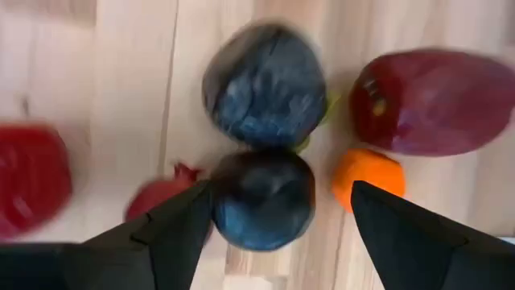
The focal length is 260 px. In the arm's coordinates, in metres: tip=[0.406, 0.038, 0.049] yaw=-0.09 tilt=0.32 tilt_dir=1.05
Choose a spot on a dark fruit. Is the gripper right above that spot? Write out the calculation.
Dark fruit: at (261, 197)
Where the gripper would land: (278, 187)
Gap right in the image ~ -0.008 m
Gap up in the image ~ -0.004 m
Image right, in the arm's axes = (cos(yaw), sin(yaw)) = (cos(-0.09), sin(-0.09)) = (0.996, -0.090)
Image up, in the arm's axes = (-sin(yaw), cos(yaw)) = (0.090, 0.996)
Move = gap right * image right + gap up * image up = -0.008 * (0.996, -0.090) + (-0.004) * (0.090, 0.996) = (-0.008, -0.003) m
Target = tip + move = (0.406, 0.038) + (-0.008, -0.003) = (0.398, 0.035) m
Distance to move = sqrt((-0.008)**2 + (-0.003)**2) = 0.009 m
Lined up (within 0.02 m)? 0.009 < 0.02, so yes
